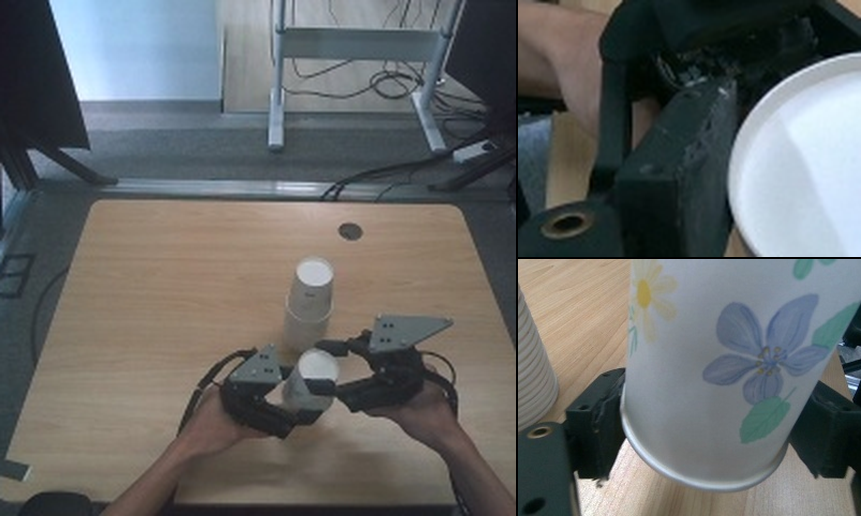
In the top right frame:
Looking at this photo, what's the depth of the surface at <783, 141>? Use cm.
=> 9.0
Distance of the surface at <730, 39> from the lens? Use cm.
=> 17.7
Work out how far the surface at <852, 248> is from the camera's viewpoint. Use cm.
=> 7.6
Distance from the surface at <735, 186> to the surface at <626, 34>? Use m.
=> 0.104
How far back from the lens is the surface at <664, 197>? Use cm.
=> 7.1
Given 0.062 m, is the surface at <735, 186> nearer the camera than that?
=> no
